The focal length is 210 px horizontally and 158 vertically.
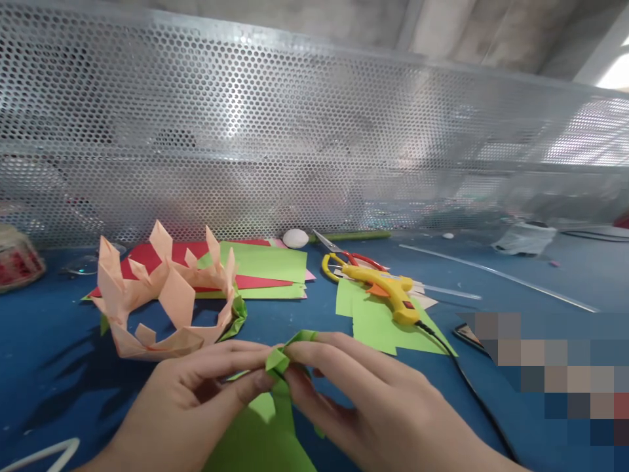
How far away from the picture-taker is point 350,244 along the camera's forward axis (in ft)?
1.89

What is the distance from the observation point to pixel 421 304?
35.5 centimetres

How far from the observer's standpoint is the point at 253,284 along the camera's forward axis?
323 mm

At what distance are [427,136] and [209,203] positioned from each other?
58.7 centimetres

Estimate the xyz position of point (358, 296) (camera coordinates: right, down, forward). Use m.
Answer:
(0.061, 0.122, 0.345)

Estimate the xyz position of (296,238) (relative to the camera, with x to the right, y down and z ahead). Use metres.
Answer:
(-0.043, 0.008, 0.485)

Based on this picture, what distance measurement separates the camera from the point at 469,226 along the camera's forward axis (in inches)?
35.18

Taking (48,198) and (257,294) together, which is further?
(48,198)

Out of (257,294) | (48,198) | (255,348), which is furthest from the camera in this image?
(48,198)

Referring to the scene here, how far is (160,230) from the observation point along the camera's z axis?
224mm

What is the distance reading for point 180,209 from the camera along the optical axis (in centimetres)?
48.3

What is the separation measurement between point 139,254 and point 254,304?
0.29 metres

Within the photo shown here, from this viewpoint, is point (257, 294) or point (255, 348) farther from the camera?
point (257, 294)

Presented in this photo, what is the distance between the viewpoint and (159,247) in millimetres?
232

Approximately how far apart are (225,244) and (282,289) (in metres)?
0.23

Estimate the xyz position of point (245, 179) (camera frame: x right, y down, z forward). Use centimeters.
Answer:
(-17.5, -19.4, 50.8)

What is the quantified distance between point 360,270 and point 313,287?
85 mm

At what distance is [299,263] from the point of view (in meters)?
0.42

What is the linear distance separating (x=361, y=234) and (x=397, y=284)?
27.9cm

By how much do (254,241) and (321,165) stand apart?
0.31m

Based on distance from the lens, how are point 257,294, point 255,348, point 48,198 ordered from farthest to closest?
point 48,198 → point 257,294 → point 255,348

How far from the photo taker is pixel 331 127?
0.53 meters
